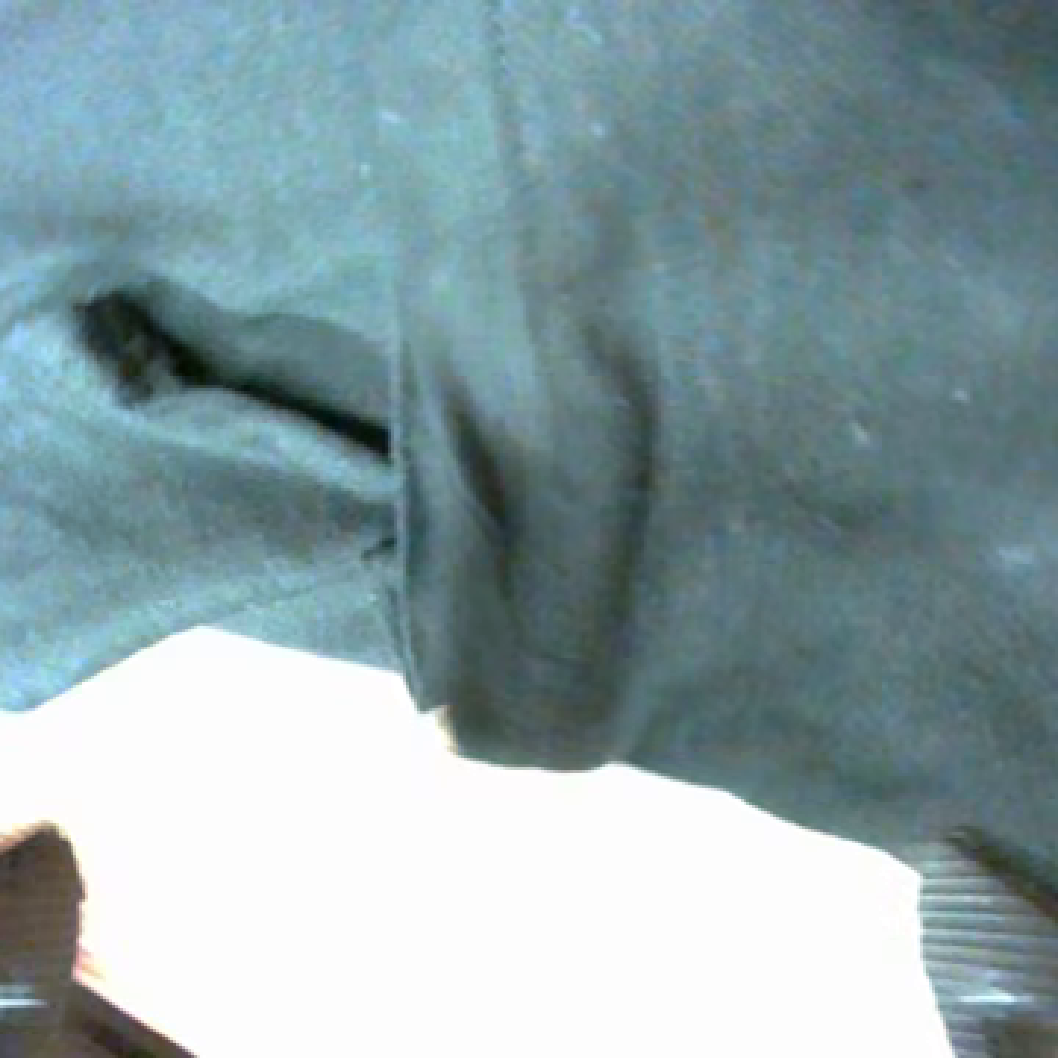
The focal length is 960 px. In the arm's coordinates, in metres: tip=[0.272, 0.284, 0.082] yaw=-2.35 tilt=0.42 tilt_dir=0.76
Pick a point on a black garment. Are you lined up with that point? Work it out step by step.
Black garment: pixel (874, 324)
Where the gripper would land: (703, 540)
Gap right in the image ≈ 0.023 m
Gap up in the image ≈ 0.039 m
Image right, in the arm's axes = (cos(yaw), sin(yaw)) = (cos(-2.35), sin(-2.35)) = (-0.703, -0.711)
Image up, in the arm's axes = (-sin(yaw), cos(yaw)) = (0.711, -0.703)
Move = gap right * image right + gap up * image up = 0.023 * (-0.703, -0.711) + 0.039 * (0.711, -0.703) = (0.012, -0.044) m
New position = tip + move = (0.272, 0.284) + (0.012, -0.044) = (0.284, 0.240) m
Distance to move = sqrt(0.012^2 + (-0.044)^2) = 0.046 m
Lined up (within 0.02 m)? 0.046 >= 0.02, so no
